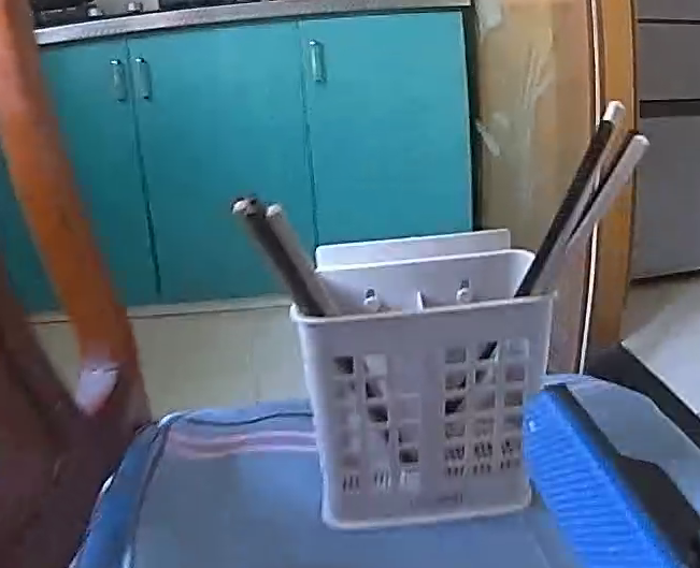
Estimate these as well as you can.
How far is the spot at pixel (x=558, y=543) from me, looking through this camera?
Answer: 37 cm.
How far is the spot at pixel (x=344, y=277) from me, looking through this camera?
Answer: 41 cm.
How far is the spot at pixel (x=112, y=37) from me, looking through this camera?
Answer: 142 cm.
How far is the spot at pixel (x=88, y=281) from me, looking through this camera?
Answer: 40 cm.
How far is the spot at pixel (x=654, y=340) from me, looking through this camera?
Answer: 146 cm.
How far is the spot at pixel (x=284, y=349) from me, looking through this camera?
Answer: 155 cm.
